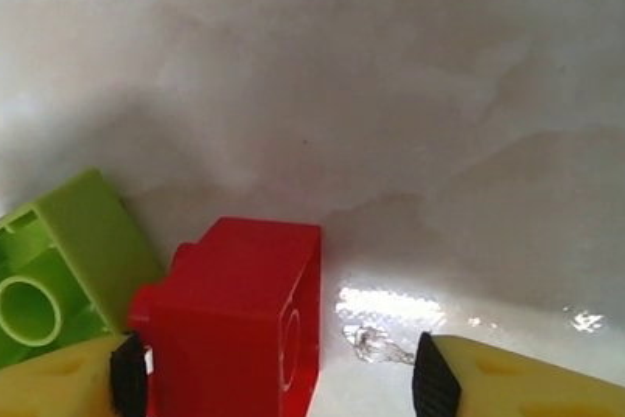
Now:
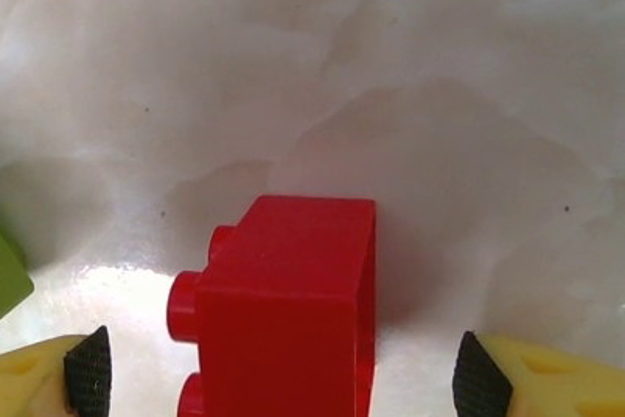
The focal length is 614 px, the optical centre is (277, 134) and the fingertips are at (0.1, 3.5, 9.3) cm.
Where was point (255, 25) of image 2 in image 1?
[423, 68]
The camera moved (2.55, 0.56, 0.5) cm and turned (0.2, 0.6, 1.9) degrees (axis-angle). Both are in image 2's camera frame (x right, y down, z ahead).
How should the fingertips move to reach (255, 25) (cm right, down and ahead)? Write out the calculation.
Same point in image 1: (423, 68)
Lens distortion: small
With the camera's turn undone = (423, 68) rotated by (-0.2, -0.6, -1.9) degrees = (414, 66)
Disparity in x = 414 - 255 = 159 px
Pixels from centre = 414 - 277 = 137 px
Depth = (focal length * move right - pixels from centre * move ahead) / disparity = (614 * 2.55 - 137 * 0.5) / 159 = (1565.7 - 68.5) / 159 = 1497.2 / 159 = 9.4 cm
Right of the camera = (x - centre x) * depth / focal length = (255 - 277) * 9.4 / 614 = -0.3 cm
Down from the camera = (y - centre y) * depth / focal length = (25 - 134) * 9.4 / 614 = -1.7 cm
From the fingertips = (right, down, depth) - fingertips = (-0.3, -1.7, 9.4) - (0.1, 3.5, 9.3) = (-0.4, -5.2, 0.1) cm
Is that point where the fingertips would close? no
